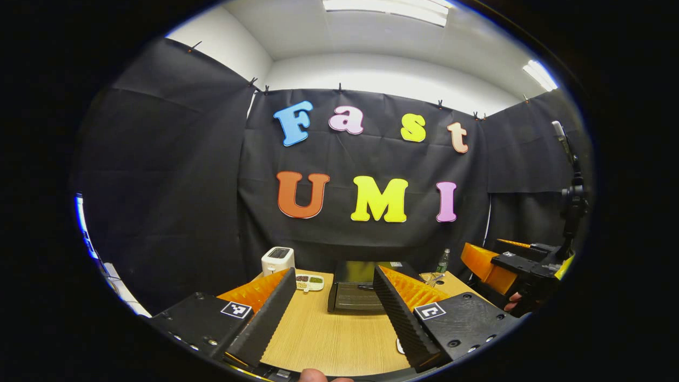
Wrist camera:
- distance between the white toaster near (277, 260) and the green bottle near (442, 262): 30.8 inches
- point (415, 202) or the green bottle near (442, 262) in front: the green bottle near (442, 262)
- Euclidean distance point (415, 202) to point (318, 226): 22.8 inches
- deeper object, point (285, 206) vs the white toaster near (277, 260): point (285, 206)
